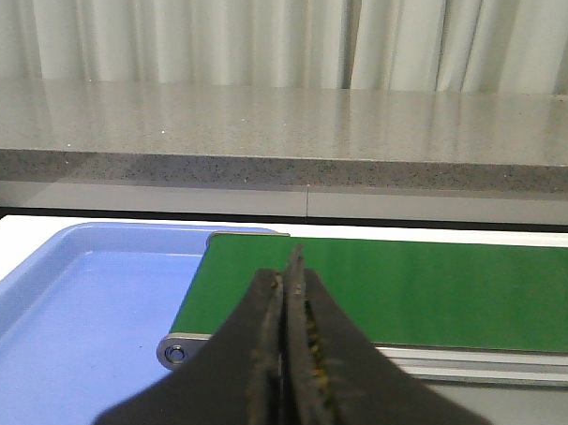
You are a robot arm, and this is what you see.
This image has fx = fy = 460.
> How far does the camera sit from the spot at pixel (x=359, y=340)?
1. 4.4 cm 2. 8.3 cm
2
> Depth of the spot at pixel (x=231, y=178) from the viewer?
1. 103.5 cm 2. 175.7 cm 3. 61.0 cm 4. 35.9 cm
3
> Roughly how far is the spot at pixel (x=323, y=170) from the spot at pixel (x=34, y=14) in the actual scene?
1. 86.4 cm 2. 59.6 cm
1
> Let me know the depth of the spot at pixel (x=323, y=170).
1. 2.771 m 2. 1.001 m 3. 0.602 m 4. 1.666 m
3
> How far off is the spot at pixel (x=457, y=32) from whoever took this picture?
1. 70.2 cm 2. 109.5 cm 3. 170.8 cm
2
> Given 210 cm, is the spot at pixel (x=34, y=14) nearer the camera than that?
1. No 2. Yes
2
